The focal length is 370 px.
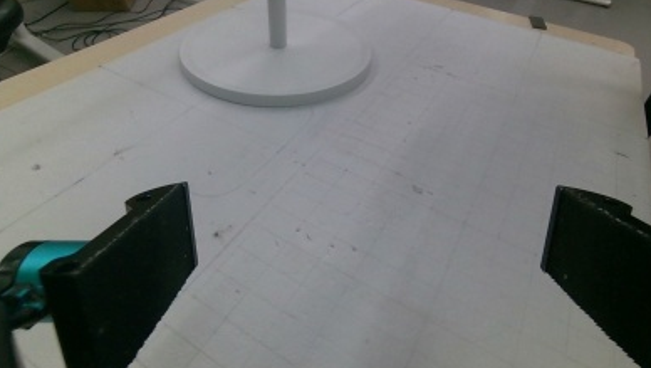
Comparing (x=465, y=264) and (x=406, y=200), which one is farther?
(x=406, y=200)

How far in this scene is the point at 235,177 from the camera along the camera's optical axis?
275mm

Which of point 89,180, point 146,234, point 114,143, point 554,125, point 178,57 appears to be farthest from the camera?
point 178,57

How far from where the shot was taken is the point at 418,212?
0.261 m

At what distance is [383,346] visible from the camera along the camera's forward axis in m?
0.194

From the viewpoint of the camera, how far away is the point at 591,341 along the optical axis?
200mm

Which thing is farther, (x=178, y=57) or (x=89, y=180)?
(x=178, y=57)

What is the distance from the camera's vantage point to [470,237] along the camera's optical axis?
9.73 inches

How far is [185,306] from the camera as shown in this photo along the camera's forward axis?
8.04 inches

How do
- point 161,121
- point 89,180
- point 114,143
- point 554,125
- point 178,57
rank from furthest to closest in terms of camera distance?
point 178,57, point 554,125, point 161,121, point 114,143, point 89,180

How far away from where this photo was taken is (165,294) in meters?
0.083

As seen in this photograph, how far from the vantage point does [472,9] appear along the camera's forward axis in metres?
0.578

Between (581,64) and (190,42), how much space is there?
47.2cm

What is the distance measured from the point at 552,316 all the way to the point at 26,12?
263.1 centimetres

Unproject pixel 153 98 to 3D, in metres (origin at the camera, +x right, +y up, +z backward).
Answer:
(-0.161, 0.080, -0.342)

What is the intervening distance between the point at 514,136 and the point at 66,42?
2098 millimetres

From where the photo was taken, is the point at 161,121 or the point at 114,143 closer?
the point at 114,143

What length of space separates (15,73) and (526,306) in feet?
6.343

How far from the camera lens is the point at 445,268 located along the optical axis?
0.229m

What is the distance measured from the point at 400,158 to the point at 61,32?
217.3cm

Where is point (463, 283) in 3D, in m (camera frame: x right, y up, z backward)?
(0.085, -0.061, -0.222)

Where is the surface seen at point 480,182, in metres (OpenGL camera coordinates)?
(0.123, 0.001, -0.285)

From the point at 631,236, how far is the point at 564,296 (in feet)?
0.608
